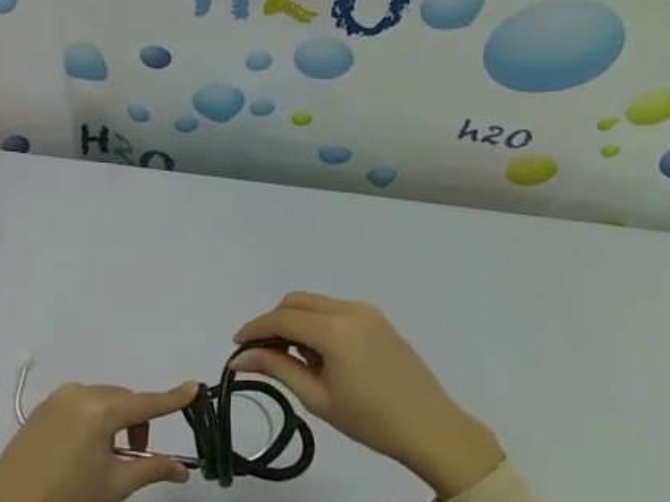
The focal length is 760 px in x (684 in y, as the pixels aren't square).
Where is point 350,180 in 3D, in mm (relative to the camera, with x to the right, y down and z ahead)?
(17, -94, 931)

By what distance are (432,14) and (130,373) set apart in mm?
450

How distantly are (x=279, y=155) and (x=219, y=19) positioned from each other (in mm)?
225

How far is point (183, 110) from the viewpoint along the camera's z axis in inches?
32.05

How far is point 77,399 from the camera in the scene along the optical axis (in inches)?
15.99

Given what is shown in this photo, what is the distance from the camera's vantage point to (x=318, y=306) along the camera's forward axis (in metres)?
0.415

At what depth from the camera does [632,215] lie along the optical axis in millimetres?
995

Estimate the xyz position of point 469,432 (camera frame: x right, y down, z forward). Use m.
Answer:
(0.061, 0.095, 0.403)

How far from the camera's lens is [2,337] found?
0.584 m

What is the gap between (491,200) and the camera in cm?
98.7

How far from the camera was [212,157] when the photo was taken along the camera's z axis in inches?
34.67

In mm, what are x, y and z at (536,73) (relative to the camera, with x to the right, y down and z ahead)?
(199, -199, 794)

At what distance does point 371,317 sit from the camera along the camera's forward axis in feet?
1.356

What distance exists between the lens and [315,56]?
75.7cm
